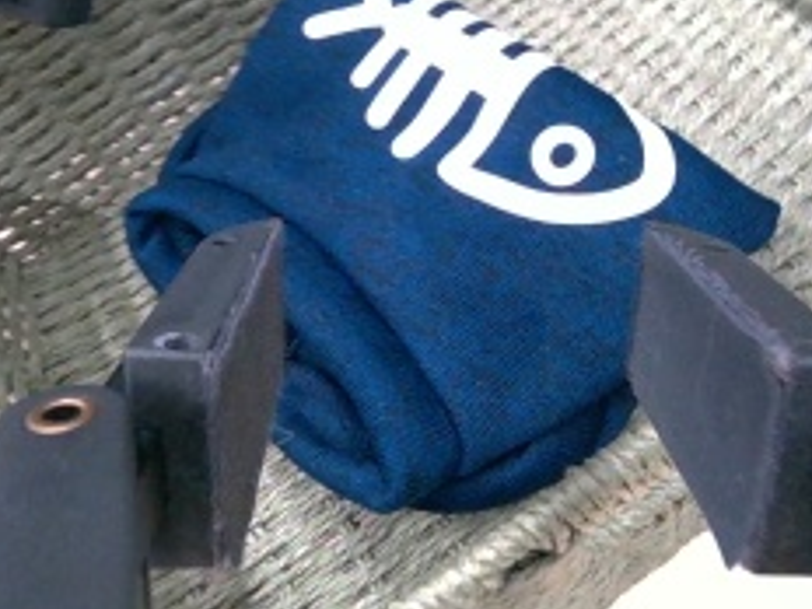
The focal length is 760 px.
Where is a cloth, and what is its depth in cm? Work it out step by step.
Pixel: (432, 274)
Edge pixels: (282, 449), (561, 69)
Apparent size = sqrt((561 - 282)**2 + (449 - 69)**2) = 471 px
Physical size ~ 15.6 cm
Depth = focal length * physical size / apparent size = 760 * 15.6 / 471 = 25.2 cm
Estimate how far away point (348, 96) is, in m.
0.295
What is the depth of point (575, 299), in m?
0.232
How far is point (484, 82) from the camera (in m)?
0.268
